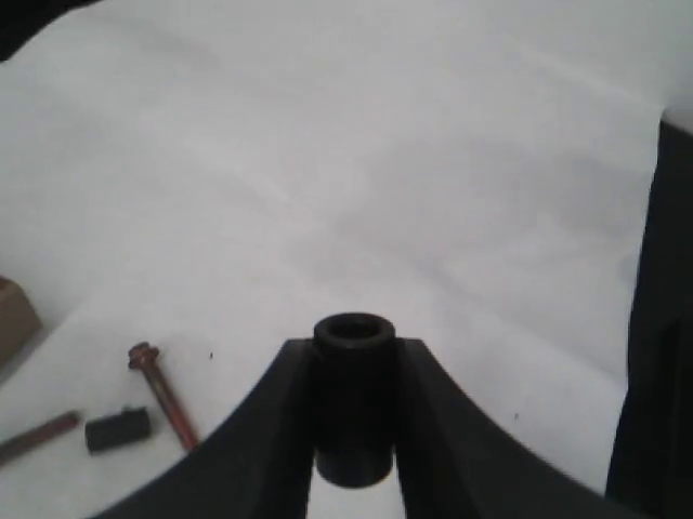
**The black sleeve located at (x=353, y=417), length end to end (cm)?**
3.5 centimeters

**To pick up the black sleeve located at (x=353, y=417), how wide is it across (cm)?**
1.5 centimeters

